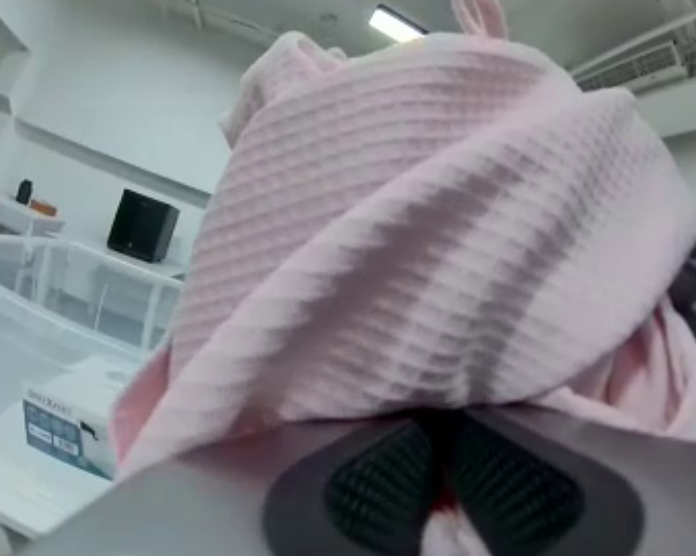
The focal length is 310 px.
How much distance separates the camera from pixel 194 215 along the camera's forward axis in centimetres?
304.4

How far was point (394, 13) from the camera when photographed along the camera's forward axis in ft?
5.27

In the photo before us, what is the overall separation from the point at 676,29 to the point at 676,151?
1.02 metres

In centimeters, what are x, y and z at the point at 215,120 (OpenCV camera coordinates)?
(-138.9, -150.3, 289.8)

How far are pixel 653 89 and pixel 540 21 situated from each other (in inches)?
40.88

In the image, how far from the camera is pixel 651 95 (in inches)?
46.29

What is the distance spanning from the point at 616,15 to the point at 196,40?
12.732 feet

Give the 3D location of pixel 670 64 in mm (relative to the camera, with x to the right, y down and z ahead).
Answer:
(1834, -1266, 922)

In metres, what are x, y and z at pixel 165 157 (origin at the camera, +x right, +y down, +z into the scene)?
(-1.826, -1.100, 2.861)

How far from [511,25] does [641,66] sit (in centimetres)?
108.0

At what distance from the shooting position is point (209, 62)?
279.3cm

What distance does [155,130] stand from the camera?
280.2 centimetres

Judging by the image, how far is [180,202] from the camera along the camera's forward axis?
300.6 centimetres

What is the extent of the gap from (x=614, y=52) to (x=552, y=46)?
2.559 feet

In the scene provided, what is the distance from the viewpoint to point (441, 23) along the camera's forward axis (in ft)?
6.32

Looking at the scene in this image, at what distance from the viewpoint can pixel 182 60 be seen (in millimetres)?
2736

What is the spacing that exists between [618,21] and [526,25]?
2.388 ft

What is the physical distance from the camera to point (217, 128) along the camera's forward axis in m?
2.92
